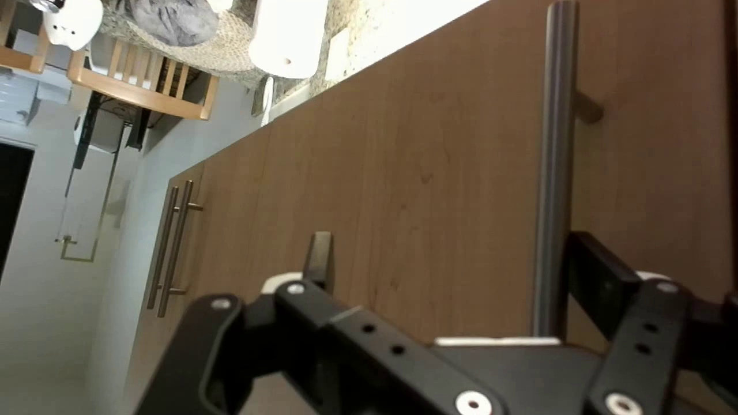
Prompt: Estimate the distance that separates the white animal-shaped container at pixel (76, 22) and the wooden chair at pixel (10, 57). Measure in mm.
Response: 599 mm

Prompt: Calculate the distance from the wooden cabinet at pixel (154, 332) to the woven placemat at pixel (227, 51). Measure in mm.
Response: 903 mm

